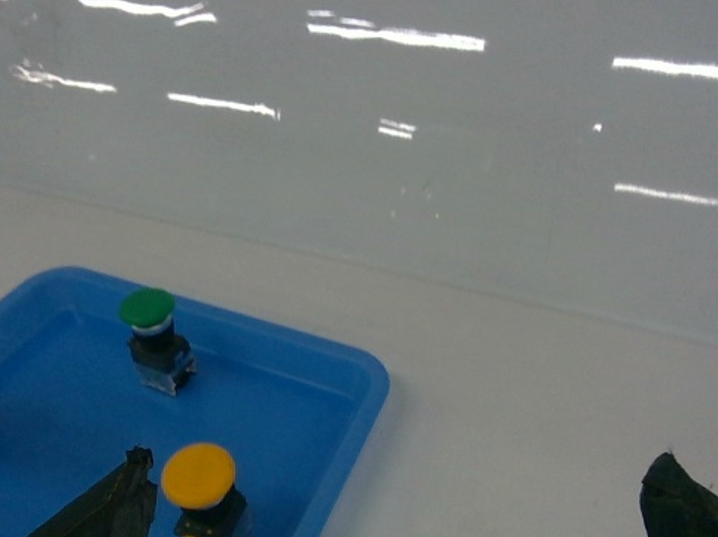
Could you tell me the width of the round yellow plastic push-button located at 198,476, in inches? It measures about 1.5 in.
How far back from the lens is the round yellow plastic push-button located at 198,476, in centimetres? It's roughly 30.4 cm from the lens.
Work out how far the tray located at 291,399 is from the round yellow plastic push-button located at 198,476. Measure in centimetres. That's roughly 14.6 cm.
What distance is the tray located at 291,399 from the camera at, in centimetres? Somewhere near 44.3 cm.
